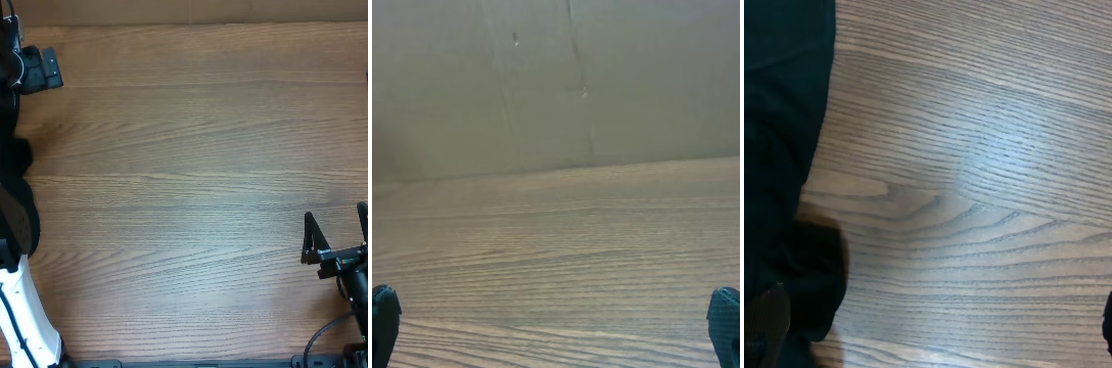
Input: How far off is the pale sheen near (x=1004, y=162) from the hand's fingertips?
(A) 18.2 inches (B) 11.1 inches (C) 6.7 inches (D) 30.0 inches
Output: (C)
